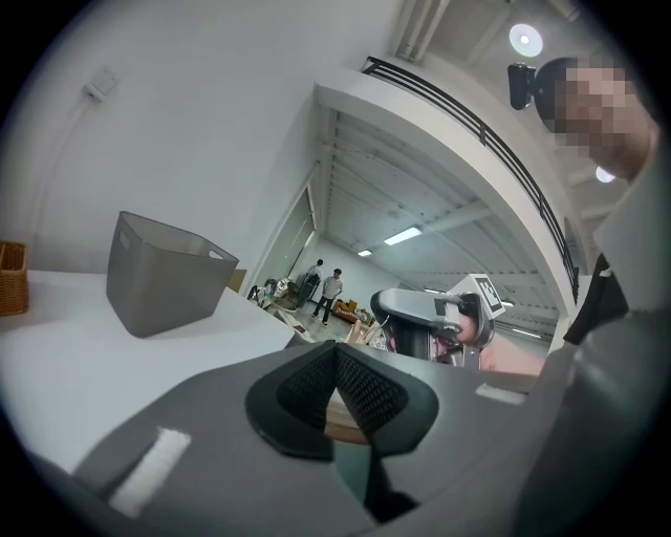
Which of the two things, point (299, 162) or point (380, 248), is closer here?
point (299, 162)

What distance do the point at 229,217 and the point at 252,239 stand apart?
0.528 metres

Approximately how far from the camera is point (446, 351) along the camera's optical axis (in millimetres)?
163

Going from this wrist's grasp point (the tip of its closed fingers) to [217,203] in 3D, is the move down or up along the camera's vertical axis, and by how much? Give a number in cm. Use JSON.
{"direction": "up", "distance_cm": 45.0}

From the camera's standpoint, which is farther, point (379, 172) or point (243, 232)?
point (379, 172)

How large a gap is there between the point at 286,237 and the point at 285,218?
3.899 ft

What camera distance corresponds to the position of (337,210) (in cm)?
383.9

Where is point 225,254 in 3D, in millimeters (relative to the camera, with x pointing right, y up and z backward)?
(-425, 47, -547)

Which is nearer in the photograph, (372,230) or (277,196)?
(277,196)

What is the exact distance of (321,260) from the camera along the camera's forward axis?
4598mm

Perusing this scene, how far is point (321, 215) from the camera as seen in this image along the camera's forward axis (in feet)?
13.288

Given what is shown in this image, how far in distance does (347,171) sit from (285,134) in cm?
143.4

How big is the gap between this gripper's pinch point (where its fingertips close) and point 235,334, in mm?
564

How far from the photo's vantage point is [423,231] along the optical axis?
2.271 meters

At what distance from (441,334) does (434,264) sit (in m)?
4.466

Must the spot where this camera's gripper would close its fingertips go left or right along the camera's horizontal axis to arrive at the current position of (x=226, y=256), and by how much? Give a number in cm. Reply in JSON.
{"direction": "left", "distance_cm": 42.6}

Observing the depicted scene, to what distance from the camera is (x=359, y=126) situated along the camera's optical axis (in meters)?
1.407

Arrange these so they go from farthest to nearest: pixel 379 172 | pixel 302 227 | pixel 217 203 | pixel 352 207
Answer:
pixel 302 227 > pixel 352 207 > pixel 379 172 > pixel 217 203

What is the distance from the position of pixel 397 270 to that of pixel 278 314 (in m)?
4.317

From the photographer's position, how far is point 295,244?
3917 millimetres

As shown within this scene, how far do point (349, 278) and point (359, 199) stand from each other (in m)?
2.452

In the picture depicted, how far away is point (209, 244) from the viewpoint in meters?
0.546

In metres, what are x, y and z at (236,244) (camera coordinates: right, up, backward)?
(-0.884, 0.194, -1.285)

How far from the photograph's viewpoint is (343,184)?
8.728 feet

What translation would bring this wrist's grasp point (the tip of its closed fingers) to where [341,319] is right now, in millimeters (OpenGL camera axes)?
(190, -1598, -4674)

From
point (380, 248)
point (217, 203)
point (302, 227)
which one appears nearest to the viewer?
point (217, 203)

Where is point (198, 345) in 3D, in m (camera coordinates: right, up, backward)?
(-0.380, -0.221, -0.334)
